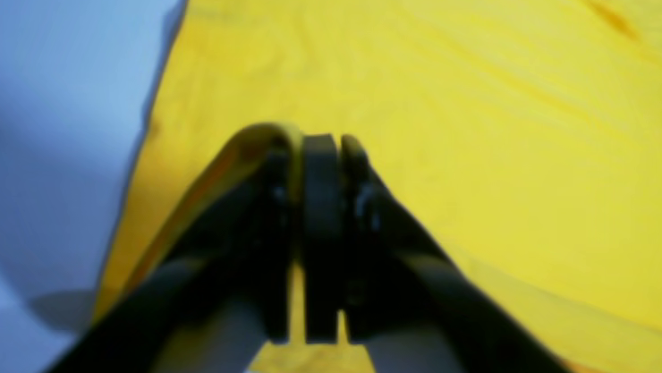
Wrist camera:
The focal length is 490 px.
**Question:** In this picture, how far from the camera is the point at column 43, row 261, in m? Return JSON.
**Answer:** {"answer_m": 0.192}

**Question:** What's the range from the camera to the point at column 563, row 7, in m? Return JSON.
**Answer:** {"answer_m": 0.445}

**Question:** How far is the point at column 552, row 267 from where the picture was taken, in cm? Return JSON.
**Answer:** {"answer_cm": 32.2}

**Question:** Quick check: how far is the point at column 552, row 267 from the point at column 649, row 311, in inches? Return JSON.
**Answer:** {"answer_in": 3.8}

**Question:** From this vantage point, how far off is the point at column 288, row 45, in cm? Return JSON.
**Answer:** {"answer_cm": 28.3}

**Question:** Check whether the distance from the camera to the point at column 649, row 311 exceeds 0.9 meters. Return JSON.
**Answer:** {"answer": false}

